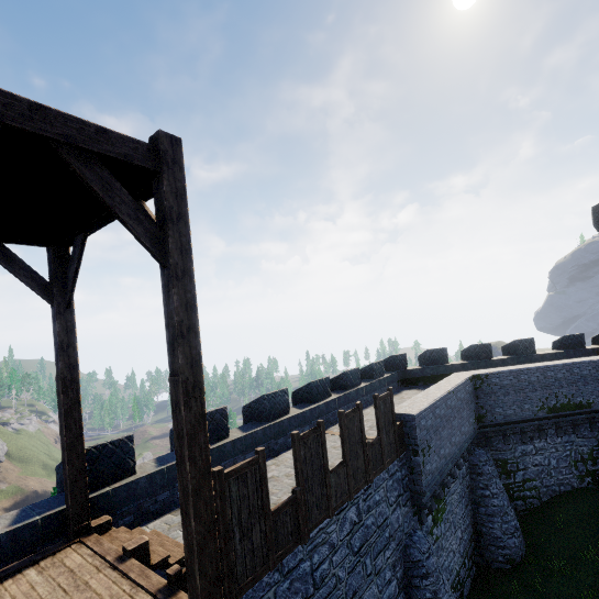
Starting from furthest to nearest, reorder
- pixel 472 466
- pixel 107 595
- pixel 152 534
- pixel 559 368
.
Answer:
pixel 559 368 > pixel 472 466 > pixel 152 534 > pixel 107 595

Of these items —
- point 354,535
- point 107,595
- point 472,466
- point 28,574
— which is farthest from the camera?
point 472,466

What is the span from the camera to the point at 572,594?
1334 cm

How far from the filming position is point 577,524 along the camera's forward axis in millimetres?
16131

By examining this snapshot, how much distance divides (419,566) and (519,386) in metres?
11.4

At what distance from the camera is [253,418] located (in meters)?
12.3

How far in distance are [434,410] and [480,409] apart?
6497mm

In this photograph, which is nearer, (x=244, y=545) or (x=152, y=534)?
(x=244, y=545)

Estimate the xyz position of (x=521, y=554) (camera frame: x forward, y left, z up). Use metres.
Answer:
(15.74, -10.10, -11.71)

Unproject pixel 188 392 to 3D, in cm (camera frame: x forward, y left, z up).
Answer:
(408, 133, -113)

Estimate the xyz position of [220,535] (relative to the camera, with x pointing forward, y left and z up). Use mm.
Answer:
(5474, 1296, -3866)

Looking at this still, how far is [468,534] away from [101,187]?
19.8m

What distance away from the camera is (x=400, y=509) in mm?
10818

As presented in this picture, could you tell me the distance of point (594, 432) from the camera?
1896 centimetres

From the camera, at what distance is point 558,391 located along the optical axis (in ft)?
60.3

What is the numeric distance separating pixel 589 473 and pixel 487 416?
22.6ft

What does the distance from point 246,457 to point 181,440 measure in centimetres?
745

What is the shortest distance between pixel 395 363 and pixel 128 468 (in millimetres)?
16628

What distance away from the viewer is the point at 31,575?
5260 millimetres

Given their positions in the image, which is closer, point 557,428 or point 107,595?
point 107,595

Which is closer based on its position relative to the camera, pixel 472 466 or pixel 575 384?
pixel 472 466

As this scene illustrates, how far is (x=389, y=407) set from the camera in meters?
11.0

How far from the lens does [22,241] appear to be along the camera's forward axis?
20.3 ft
